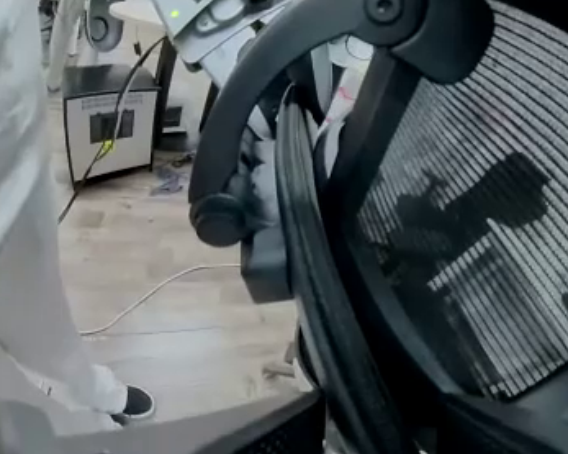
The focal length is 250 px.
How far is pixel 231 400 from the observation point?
74.5 centimetres

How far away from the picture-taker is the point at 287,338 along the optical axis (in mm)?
945

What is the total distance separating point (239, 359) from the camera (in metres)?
0.844

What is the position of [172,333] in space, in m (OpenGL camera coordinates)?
(-0.413, -0.354, -0.854)

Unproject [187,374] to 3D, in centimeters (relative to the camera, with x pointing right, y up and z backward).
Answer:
(-35.4, -46.8, -77.1)

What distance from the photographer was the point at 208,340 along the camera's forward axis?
867 mm

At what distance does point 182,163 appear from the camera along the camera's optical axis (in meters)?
1.448

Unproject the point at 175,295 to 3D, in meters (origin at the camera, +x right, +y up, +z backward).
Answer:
(-0.421, -0.245, -0.952)

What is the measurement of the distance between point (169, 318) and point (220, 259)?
0.324 metres

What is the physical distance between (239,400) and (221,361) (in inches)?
5.85

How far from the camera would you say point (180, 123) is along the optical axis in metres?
1.606

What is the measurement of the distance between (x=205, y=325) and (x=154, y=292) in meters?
0.231

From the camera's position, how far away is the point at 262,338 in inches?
36.16

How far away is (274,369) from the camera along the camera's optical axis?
845 millimetres

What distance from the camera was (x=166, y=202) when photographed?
1235 millimetres
